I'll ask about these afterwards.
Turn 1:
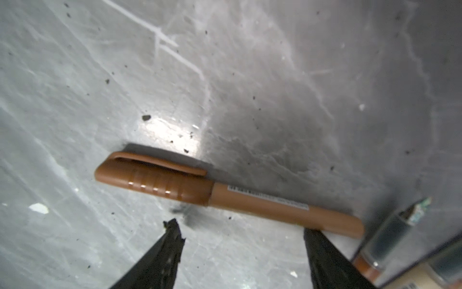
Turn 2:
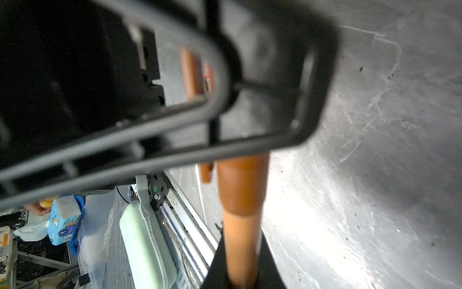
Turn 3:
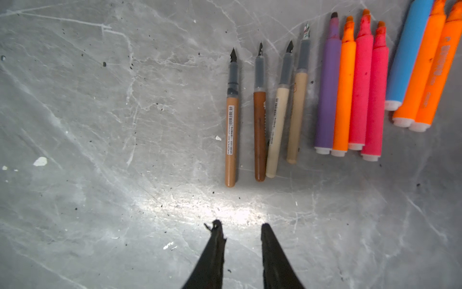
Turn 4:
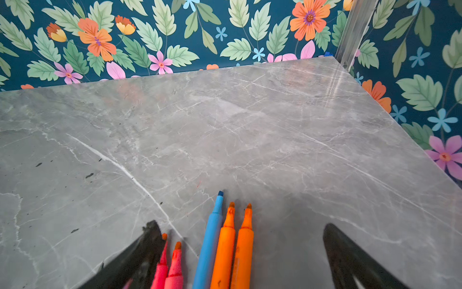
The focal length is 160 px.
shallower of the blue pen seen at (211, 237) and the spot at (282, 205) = blue pen seen at (211, 237)
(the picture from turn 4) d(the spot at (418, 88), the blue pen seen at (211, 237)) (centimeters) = 38.1
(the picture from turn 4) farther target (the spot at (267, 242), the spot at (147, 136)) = spot at (147, 136)
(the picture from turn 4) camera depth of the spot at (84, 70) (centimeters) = 41.8
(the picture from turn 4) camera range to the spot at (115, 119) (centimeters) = 30.1
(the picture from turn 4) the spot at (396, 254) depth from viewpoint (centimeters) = 14.8
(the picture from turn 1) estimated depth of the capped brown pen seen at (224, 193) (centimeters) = 8.1
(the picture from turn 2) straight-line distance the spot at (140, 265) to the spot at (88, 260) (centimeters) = 46.7
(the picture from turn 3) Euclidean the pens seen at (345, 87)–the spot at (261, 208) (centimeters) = 13.2
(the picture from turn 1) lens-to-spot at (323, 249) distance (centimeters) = 7.3
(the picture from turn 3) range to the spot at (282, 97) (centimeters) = 15.0
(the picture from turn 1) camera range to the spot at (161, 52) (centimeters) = 6.8
